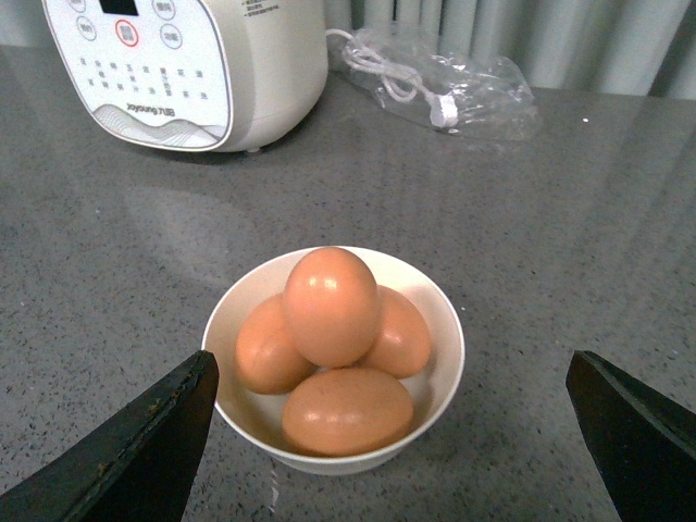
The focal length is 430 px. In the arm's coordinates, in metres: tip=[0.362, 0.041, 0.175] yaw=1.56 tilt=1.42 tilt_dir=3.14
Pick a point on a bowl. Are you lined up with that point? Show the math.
Bowl: at (440, 325)
Going straight down, the gripper lands: below the image
Gap right in the image ~ 0.035 m
Gap up in the image ~ 0.081 m
Image right, in the arm's axes = (cos(yaw), sin(yaw)) = (cos(1.56), sin(1.56)) = (0.011, 1.000)
Image up, in the arm's axes = (-sin(yaw), cos(yaw)) = (-1.000, 0.011)
Move = gap right * image right + gap up * image up = 0.035 * (0.011, 1.000) + 0.081 * (-1.000, 0.011) = (-0.081, 0.036) m
New position = tip + move = (0.362, 0.041) + (-0.081, 0.036) = (0.281, 0.077) m
Length of the move = sqrt((-0.081)**2 + 0.036**2) = 0.089 m
Lined up (within 0.02 m)? 0.089 >= 0.02, so no
